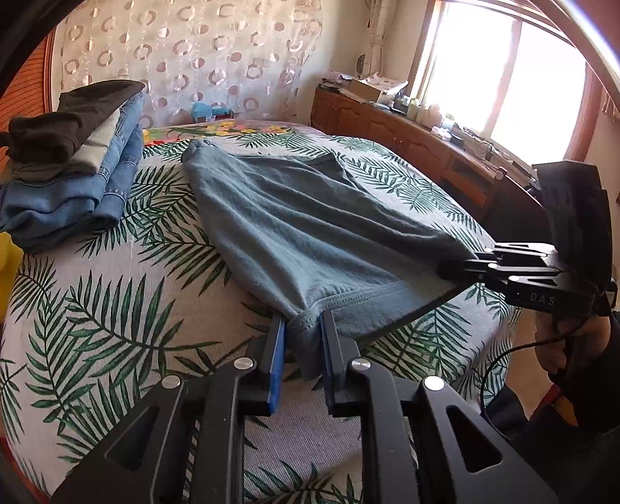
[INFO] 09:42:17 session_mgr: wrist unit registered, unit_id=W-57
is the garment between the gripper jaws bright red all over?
No, that garment is grey-blue.
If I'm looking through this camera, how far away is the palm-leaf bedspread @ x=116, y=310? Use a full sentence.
The z-distance from the camera to the palm-leaf bedspread @ x=116, y=310 is 132mm.
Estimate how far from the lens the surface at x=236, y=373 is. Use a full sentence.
Along the camera's viewing axis, the surface at x=236, y=373 is 72mm out.
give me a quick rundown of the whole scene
It's a bedroom with a grey-blue garment spread out on a bed and a stack of folded clothes on the left. Black gripper jaws are at the garment's near edge, and a hand holds another black device on the right. Behind the bed there's a patterned curtain, a cluttered wooden cabinet and a bright window.
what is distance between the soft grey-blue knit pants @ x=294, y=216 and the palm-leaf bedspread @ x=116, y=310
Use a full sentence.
Measured in 3D, the distance from the soft grey-blue knit pants @ x=294, y=216 to the palm-leaf bedspread @ x=116, y=310 is 164mm.
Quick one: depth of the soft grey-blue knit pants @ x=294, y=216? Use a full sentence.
The soft grey-blue knit pants @ x=294, y=216 appear at a camera distance of 201mm.
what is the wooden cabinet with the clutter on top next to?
It's next to the bright window, along the wall.
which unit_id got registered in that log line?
W-57
